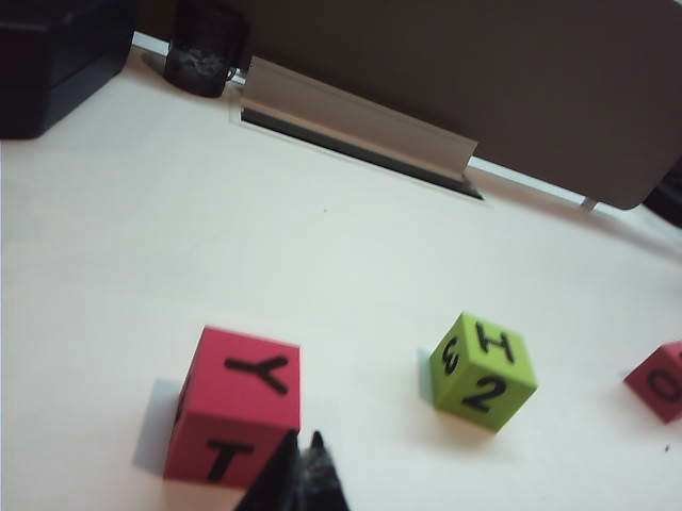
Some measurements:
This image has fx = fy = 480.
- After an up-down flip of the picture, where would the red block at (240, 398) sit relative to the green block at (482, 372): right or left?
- left
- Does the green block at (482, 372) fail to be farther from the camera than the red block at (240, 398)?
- no
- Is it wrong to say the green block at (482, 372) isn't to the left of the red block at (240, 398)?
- no
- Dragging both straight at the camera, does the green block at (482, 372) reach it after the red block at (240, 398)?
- yes
